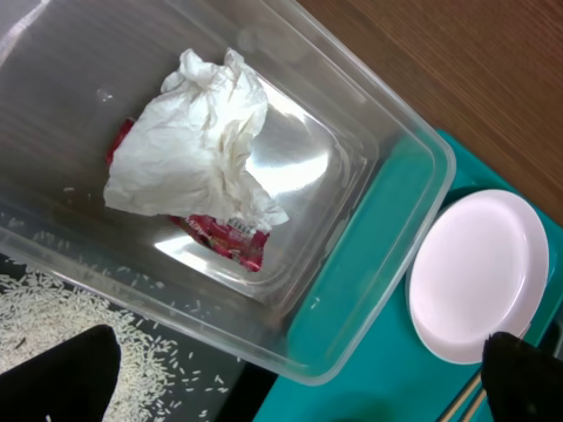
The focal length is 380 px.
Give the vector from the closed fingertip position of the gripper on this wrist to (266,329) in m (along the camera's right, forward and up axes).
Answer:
(-0.017, 0.245, -0.072)

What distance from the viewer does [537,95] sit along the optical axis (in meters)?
0.401

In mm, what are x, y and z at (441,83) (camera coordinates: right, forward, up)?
(157, 364, 125)

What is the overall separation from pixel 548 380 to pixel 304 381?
193mm

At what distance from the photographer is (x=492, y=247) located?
1.323 feet

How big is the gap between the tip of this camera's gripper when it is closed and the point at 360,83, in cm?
18.6

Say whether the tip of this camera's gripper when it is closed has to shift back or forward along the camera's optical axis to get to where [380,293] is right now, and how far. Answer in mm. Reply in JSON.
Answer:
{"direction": "forward", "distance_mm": 157}

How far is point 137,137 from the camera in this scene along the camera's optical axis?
243mm

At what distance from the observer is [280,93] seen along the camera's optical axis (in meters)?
0.312

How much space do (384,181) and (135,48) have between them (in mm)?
224

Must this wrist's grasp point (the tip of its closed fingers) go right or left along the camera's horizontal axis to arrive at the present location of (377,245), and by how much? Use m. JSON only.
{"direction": "right", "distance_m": 0.078}

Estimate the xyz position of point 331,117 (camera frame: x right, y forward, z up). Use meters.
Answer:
(0.043, 0.324, 0.080)

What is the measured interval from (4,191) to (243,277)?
183 millimetres

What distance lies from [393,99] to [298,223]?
14.1cm

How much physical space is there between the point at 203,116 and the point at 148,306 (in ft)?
0.419

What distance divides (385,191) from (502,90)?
185mm

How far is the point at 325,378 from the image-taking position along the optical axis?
245 millimetres

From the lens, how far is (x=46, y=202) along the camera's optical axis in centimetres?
28.0

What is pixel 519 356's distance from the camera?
7.8cm

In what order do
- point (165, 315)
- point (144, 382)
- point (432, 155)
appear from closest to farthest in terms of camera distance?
point (165, 315)
point (432, 155)
point (144, 382)

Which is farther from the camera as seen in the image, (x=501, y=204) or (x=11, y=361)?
(x=501, y=204)

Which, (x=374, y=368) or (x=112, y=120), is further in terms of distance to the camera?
(x=374, y=368)

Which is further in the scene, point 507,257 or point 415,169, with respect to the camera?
point 507,257

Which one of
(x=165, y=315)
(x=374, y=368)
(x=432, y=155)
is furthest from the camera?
(x=374, y=368)

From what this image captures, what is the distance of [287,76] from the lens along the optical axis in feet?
1.006

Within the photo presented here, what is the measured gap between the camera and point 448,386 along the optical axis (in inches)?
16.40

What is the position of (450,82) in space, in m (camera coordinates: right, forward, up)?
(0.168, 0.367, 0.127)
